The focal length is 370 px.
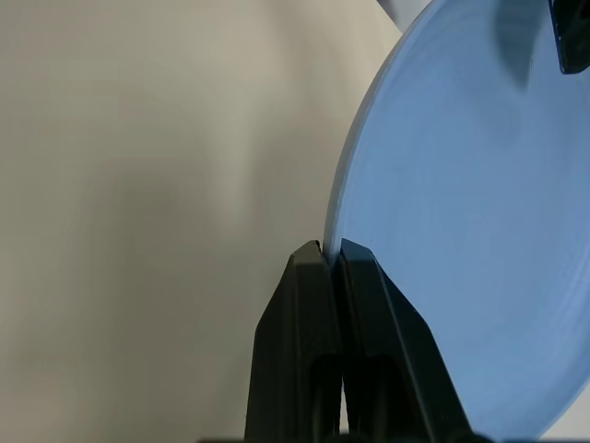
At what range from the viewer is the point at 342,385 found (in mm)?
68

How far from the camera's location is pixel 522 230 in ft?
0.500

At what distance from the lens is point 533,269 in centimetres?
16.1

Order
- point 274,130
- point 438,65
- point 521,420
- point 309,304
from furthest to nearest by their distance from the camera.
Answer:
point 274,130 > point 521,420 > point 438,65 > point 309,304

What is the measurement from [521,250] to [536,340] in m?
0.045

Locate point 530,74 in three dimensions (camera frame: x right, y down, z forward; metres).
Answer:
(0.086, -0.053, 0.129)

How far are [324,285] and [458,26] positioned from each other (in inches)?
3.62

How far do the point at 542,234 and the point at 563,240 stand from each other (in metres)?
0.016

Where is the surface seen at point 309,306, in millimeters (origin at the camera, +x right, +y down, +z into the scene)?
(4, 16, 69)

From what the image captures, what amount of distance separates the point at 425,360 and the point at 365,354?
0.011 meters

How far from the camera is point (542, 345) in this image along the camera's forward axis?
16.6 cm

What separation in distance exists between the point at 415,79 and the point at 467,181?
0.150 ft

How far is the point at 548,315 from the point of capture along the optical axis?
16.9cm

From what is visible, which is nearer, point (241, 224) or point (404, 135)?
point (404, 135)

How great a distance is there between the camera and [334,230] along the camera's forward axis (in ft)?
0.275

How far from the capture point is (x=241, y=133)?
0.668ft

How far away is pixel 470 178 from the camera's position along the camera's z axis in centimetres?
13.3

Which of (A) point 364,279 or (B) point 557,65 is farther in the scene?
(B) point 557,65

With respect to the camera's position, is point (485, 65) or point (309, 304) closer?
point (309, 304)

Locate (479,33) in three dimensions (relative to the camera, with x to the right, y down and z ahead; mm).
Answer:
(61, -61, 117)

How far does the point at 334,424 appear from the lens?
0.213 feet

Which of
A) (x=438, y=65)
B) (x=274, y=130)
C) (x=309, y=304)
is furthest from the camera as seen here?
(x=274, y=130)

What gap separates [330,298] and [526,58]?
0.119 metres
